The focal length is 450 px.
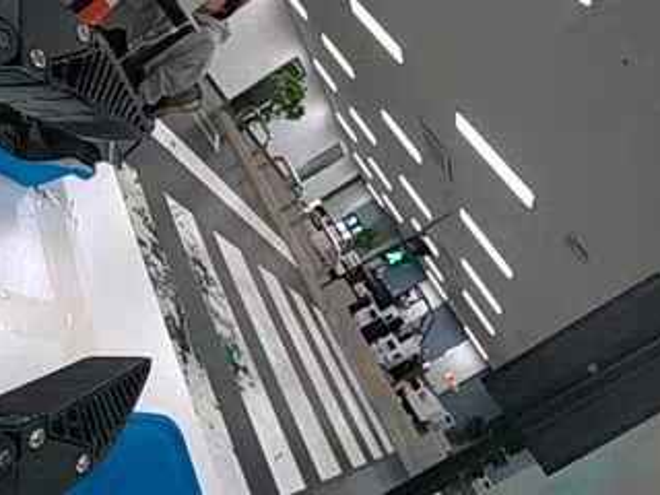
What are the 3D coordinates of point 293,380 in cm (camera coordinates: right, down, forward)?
(-30.4, 110.5, 371.0)

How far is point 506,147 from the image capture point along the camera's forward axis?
4.376 m

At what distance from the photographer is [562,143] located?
3495 millimetres

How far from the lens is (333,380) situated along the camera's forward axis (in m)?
5.047

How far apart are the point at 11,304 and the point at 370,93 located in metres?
6.836

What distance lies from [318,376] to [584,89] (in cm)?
329.7

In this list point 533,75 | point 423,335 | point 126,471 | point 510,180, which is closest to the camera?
point 126,471

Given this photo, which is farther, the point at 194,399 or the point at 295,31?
the point at 295,31

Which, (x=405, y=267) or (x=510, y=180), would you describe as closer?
(x=510, y=180)

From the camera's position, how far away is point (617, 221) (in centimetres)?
342.8

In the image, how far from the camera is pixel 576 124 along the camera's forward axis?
10.529ft

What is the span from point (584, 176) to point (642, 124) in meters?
0.854

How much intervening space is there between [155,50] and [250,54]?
199.42 inches

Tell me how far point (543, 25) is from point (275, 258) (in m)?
4.001

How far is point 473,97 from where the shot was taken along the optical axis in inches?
172.46

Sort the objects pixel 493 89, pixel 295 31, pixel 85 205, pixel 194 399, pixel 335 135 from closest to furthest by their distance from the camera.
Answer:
1. pixel 85 205
2. pixel 194 399
3. pixel 493 89
4. pixel 295 31
5. pixel 335 135

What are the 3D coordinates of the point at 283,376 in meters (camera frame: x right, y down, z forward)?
(-0.369, 1.016, 3.515)

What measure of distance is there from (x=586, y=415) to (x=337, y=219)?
247.84 inches

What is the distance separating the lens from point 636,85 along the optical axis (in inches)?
99.87

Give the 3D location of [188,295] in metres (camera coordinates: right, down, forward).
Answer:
(-0.883, 0.303, 2.750)

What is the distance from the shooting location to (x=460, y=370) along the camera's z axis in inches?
338.53

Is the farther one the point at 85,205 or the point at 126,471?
the point at 85,205

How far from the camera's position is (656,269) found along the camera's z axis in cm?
332.7
